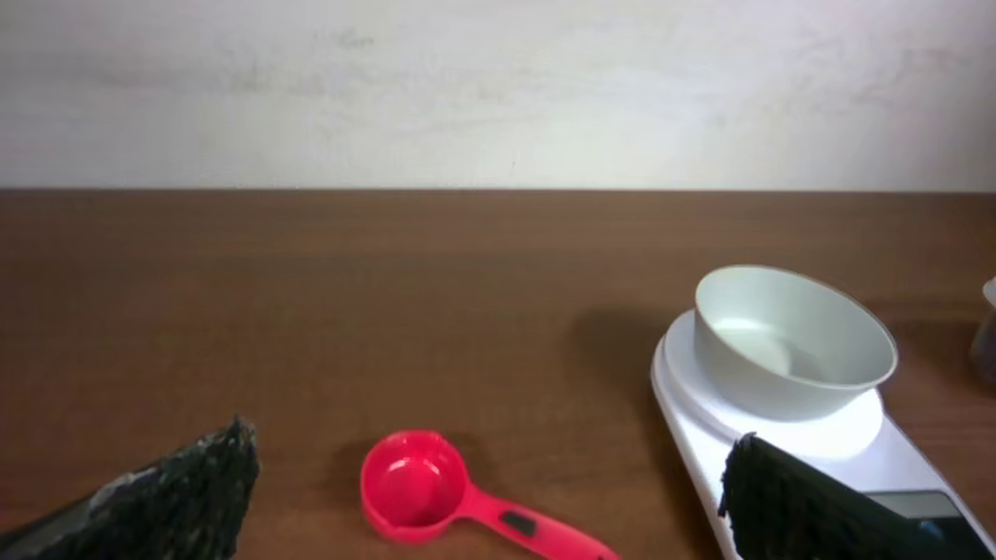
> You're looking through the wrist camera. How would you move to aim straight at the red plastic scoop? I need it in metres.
Left 0.045 m / down 0.166 m
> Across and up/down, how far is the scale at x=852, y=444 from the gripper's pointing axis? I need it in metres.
Right 0.221 m / down 0.157 m
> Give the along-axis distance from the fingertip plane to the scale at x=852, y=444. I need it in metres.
0.166 m
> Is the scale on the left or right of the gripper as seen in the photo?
Right
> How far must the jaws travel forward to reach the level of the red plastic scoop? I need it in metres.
0.137 m
